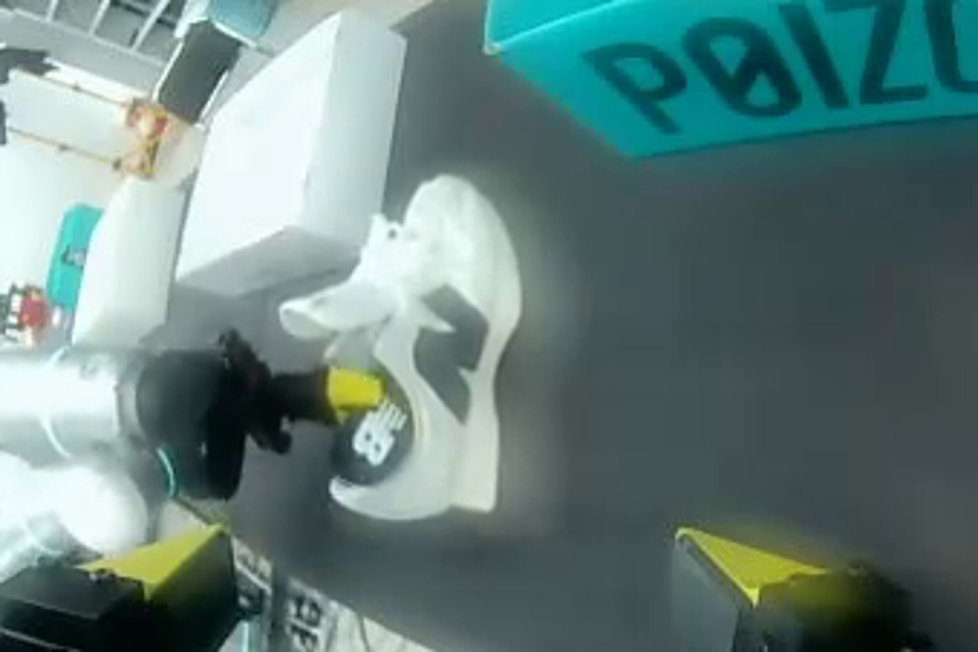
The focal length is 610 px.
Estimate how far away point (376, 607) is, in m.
0.535
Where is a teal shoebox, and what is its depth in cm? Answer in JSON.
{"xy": [840, 30], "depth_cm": 23.6}
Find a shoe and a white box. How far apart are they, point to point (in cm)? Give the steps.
Shoe: pixel (431, 304), depth: about 46.5 cm
White box: pixel (295, 151), depth: about 62.5 cm
Gap in the image plane: about 22.9 cm
Depth gap = 62.5 - 46.5 = 16.0 cm
Distance = sqrt(gap in the image plane^2 + depth gap^2) = sqrt(22.9^2 + 16.0^2) = 27.9 cm
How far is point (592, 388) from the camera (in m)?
0.426
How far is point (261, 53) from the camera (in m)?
1.650
